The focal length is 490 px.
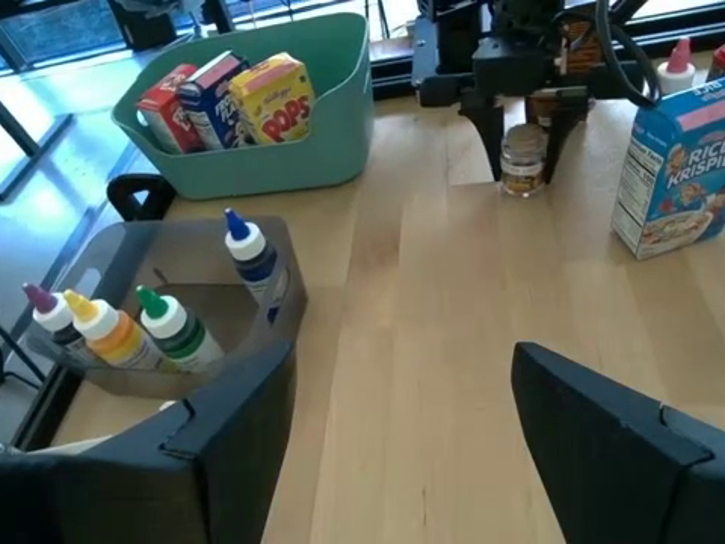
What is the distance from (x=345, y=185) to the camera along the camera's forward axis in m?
0.55

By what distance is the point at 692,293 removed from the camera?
370 millimetres

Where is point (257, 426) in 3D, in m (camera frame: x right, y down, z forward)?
(-0.017, 0.025, 0.079)

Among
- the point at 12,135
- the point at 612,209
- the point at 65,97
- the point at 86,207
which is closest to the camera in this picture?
the point at 612,209

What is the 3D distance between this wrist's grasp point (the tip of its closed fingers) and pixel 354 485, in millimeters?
254

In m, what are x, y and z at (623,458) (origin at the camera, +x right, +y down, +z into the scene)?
(0.036, 0.026, 0.068)

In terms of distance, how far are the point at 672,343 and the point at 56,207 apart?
2.66m

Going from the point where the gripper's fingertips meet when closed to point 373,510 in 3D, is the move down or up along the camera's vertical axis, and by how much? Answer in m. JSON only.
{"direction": "down", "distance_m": 0.136}

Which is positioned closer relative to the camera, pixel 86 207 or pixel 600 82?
pixel 600 82

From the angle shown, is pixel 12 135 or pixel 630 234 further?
pixel 12 135

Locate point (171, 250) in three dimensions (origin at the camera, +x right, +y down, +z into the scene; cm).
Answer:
(-19.3, -2.2, 49.0)

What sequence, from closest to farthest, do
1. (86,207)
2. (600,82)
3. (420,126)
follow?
(600,82) → (420,126) → (86,207)

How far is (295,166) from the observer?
20.52 inches

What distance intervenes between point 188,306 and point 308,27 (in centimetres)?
34.1

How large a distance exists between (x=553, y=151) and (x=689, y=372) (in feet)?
0.71

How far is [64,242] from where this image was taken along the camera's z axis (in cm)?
213.9

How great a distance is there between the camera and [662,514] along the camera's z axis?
0.06 meters

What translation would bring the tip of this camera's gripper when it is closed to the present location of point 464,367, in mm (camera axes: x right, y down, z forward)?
(68, 53, 262)

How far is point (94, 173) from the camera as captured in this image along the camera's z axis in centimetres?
250.6

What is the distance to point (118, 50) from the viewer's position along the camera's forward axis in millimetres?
3492

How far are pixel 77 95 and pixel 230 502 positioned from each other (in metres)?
3.89

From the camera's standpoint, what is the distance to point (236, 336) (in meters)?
0.44

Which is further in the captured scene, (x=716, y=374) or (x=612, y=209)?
(x=612, y=209)

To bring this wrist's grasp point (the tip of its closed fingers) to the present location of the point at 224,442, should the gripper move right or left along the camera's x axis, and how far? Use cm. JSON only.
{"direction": "left", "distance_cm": 2.8}

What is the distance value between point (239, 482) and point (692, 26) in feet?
2.38

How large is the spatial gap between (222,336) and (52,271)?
1.97 m

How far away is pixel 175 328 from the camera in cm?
34.5
